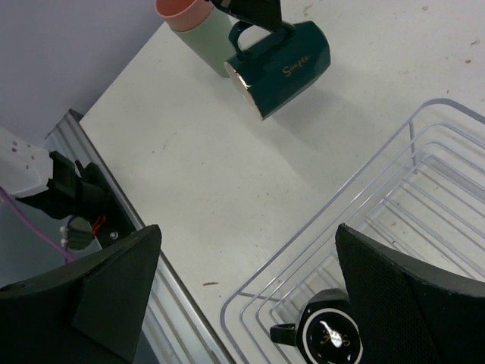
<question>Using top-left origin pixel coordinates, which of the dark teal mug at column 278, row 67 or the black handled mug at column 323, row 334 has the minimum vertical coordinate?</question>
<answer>the dark teal mug</answer>
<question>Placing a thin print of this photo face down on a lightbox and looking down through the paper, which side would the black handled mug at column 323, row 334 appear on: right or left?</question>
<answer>left</answer>
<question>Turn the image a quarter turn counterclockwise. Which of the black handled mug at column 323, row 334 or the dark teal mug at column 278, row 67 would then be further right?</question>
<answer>the black handled mug</answer>
